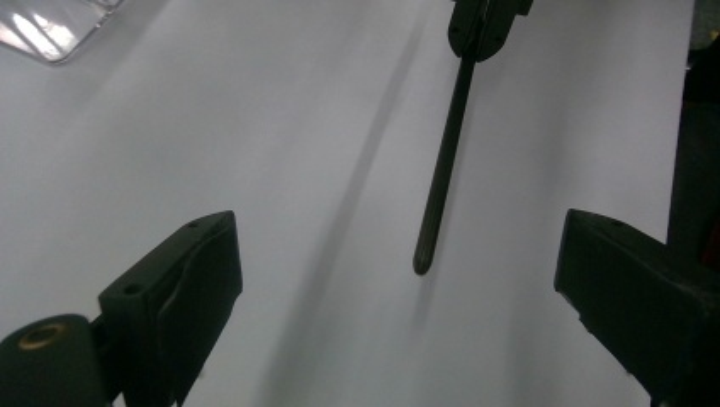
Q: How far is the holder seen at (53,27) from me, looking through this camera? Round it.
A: The camera is 0.18 m from the holder seen at (53,27).
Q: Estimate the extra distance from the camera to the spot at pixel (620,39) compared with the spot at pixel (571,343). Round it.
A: Just about 0.06 m.
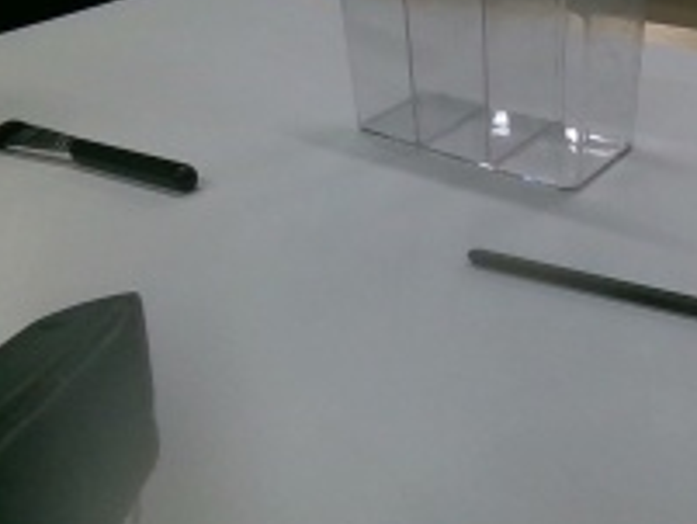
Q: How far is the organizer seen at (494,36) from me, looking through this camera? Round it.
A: The camera is 0.29 m from the organizer seen at (494,36).
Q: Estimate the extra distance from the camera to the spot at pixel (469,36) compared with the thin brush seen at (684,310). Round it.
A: Just about 0.07 m.
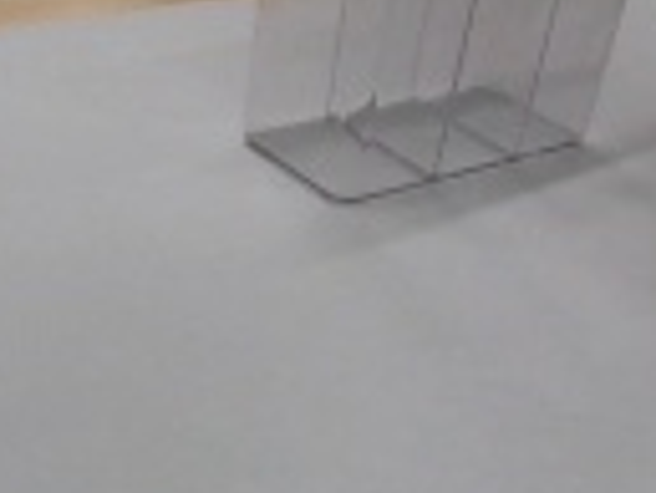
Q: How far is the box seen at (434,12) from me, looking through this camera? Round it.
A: The camera is 0.35 m from the box seen at (434,12).
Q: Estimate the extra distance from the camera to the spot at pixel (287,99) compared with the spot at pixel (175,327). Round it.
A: Just about 0.08 m.
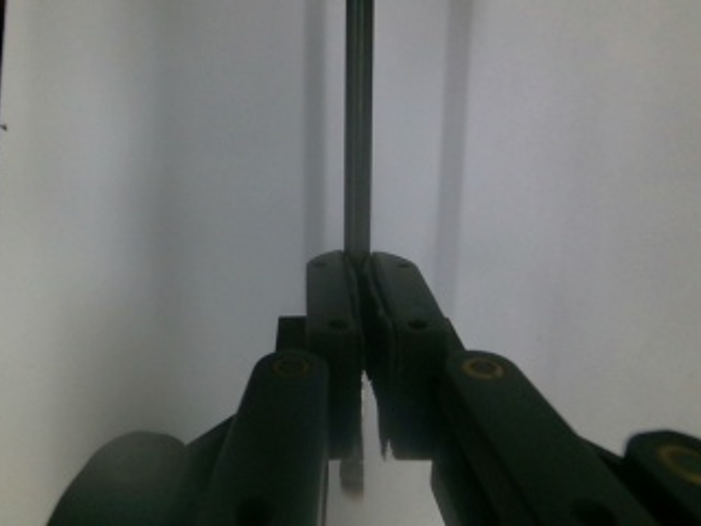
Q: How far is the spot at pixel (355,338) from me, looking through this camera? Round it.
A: The camera is 0.08 m from the spot at pixel (355,338).
